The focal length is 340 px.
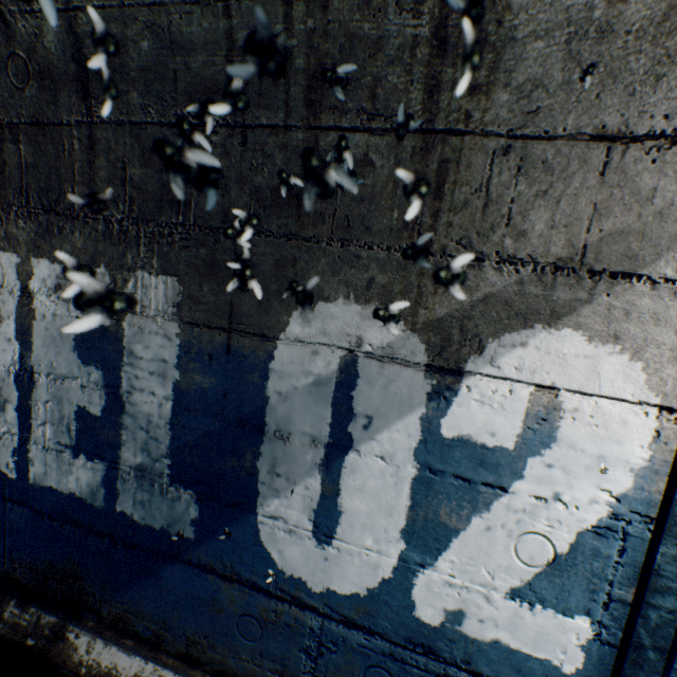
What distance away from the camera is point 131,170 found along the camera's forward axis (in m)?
1.24

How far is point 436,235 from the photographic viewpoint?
3.29ft

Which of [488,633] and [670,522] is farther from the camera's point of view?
[488,633]

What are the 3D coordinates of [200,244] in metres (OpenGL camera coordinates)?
(-0.49, 0.33, -1.20)

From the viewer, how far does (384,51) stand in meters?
0.94

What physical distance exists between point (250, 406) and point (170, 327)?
43 cm

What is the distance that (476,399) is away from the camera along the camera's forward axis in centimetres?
102

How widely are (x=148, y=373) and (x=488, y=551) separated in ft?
4.40

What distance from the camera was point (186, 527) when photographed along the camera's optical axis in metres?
1.34

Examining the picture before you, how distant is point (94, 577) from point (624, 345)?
2202 millimetres

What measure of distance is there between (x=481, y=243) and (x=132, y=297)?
3.14 ft

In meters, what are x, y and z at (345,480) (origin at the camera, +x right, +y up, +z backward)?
(0.02, -0.48, -1.15)

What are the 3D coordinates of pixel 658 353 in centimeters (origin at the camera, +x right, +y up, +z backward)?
(85, -4, -89)

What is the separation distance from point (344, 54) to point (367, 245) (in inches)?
21.1

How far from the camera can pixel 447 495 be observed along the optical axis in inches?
42.1

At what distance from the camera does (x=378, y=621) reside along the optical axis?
1.17 metres

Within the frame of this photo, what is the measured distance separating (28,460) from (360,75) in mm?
2044

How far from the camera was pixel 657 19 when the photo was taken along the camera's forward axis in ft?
2.54

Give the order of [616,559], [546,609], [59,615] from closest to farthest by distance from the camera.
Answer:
[616,559], [546,609], [59,615]

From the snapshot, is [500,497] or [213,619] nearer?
[500,497]

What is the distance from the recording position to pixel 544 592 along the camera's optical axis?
1.03 metres

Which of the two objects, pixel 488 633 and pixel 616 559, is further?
pixel 488 633

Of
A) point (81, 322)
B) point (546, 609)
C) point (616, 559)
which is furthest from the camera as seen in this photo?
point (546, 609)
